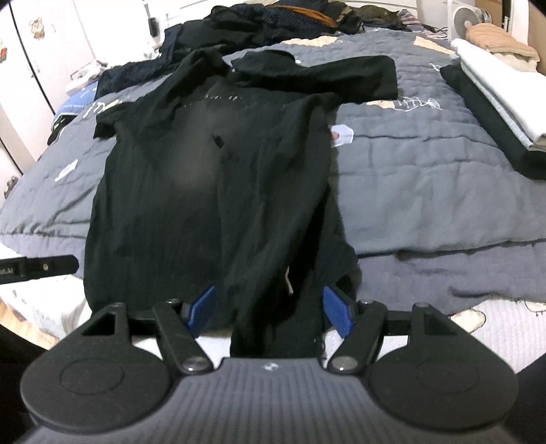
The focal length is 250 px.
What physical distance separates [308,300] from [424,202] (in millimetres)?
153

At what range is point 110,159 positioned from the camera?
0.34 m

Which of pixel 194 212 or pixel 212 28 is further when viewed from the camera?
pixel 212 28

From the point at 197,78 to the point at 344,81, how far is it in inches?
12.21

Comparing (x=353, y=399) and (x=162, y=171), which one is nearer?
(x=353, y=399)

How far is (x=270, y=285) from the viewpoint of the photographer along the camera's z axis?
16.4 cm

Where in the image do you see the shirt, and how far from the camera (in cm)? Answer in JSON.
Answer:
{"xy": [212, 178], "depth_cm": 26.1}

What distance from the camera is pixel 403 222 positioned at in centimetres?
21.1

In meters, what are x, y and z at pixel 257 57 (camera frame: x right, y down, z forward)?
(-0.023, -0.306, 0.382)

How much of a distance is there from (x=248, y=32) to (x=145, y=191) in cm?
84.0

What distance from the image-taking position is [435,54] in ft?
1.86

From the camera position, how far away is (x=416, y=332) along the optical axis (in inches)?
2.58

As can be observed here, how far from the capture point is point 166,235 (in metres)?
0.23

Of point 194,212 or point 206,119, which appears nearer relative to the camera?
point 194,212

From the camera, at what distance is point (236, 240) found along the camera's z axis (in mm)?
206

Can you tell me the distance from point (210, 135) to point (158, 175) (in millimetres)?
100

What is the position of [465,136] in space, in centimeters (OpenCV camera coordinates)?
(28.2, -12.9, 26.2)

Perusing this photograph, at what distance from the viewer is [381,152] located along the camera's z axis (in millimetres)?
271
